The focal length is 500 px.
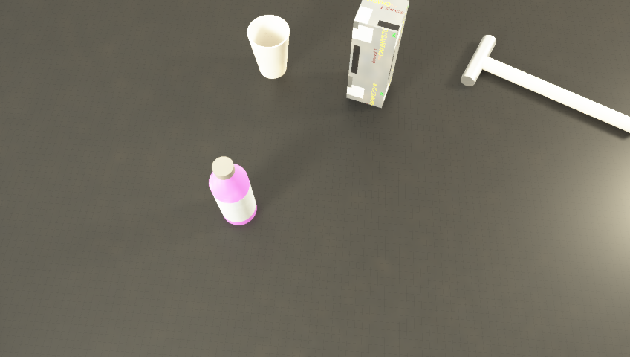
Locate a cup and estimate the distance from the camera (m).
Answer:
(270, 36), 0.915 m

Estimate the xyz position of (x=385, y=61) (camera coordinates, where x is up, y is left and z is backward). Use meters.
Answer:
(0.187, -0.113, -0.794)

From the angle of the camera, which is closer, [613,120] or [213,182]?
[213,182]

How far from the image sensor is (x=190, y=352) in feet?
2.425

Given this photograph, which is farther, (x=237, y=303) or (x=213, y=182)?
(x=237, y=303)

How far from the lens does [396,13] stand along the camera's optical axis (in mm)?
743

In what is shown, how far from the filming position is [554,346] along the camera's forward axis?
0.740 m

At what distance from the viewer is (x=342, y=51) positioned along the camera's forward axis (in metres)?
0.968

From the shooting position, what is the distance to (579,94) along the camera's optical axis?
36.40 inches

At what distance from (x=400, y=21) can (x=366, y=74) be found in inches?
4.93

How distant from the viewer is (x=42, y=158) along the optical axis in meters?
0.874

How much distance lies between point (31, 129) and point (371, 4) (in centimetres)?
64.0

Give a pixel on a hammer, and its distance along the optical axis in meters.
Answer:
[537,85], 0.907 meters

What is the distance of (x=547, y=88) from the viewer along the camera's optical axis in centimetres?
90.3

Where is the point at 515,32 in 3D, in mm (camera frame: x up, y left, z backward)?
(289, -399, -986)

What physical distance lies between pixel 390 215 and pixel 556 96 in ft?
1.258

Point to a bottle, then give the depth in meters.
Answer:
(232, 191), 0.711 meters

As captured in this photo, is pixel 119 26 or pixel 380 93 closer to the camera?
pixel 380 93

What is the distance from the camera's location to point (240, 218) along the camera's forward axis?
0.794 meters

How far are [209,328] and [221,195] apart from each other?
0.208m

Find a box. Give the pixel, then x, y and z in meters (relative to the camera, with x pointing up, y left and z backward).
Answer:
(375, 49), at (0.202, -0.095, -0.777)
